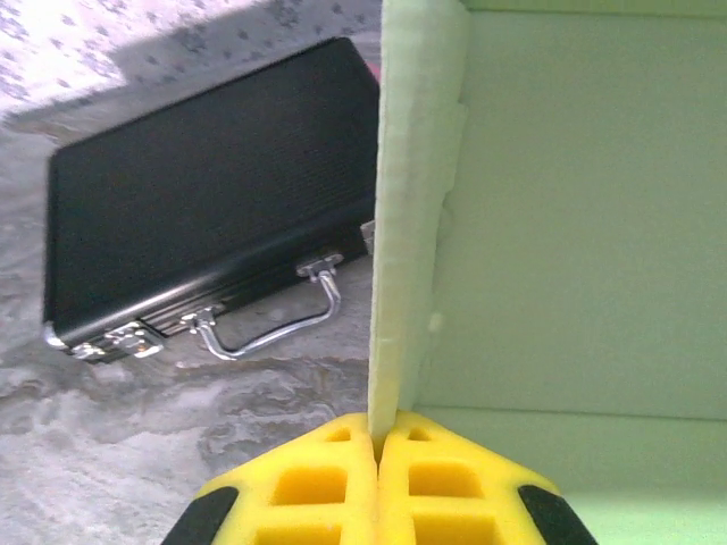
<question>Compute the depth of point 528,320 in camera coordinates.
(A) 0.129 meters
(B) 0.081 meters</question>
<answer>(A) 0.129 meters</answer>
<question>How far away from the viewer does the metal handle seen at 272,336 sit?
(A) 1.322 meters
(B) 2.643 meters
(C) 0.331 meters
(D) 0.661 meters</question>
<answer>(C) 0.331 meters</answer>
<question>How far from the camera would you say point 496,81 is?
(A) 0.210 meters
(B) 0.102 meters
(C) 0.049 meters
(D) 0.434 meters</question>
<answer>(B) 0.102 meters</answer>
